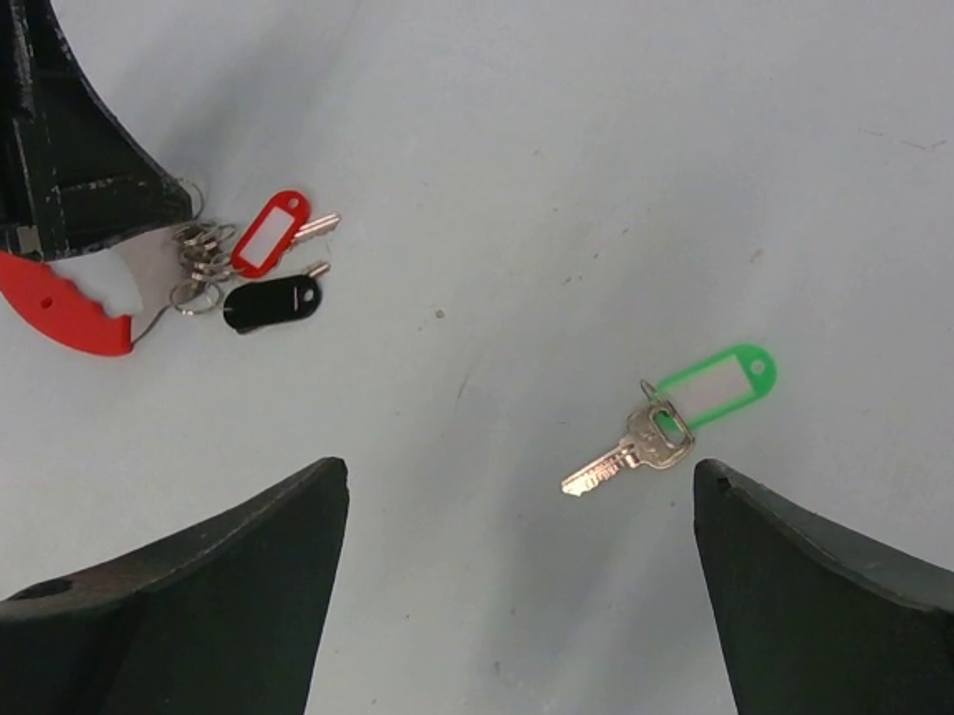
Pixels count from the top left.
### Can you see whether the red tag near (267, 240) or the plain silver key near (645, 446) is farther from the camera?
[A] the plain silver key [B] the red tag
[B] the red tag

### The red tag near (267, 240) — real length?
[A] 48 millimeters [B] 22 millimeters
[A] 48 millimeters

